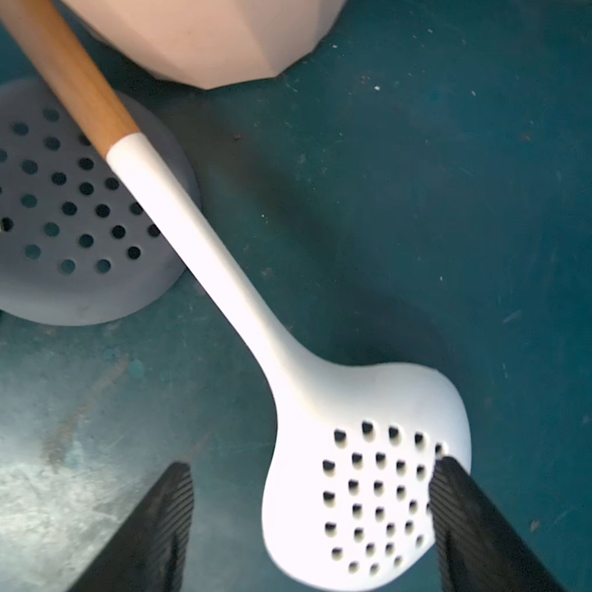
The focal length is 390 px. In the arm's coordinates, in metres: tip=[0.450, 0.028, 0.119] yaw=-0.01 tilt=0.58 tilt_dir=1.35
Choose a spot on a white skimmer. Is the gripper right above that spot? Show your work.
White skimmer: pixel (217, 275)
Where the gripper would land: (294, 425)
Offset right in the picture ≈ -0.029 m
Offset up in the picture ≈ 0.052 m
Picture right, in the arm's axes = (cos(yaw), sin(yaw)) = (cos(-0.01), sin(-0.01)) = (1.000, -0.010)
Picture up, in the arm's axes = (-sin(yaw), cos(yaw)) = (0.010, 1.000)
Move = offset right * picture right + offset up * picture up = -0.029 * (1.000, -0.010) + 0.052 * (0.010, 1.000) = (-0.028, 0.052) m
Target = tip + move = (0.450, 0.028) + (-0.028, 0.052) = (0.422, 0.080) m
Length of the move = sqrt((-0.028)^2 + 0.052^2) = 0.059 m
Lined up (within 0.02 m)? 0.059 >= 0.02, so no
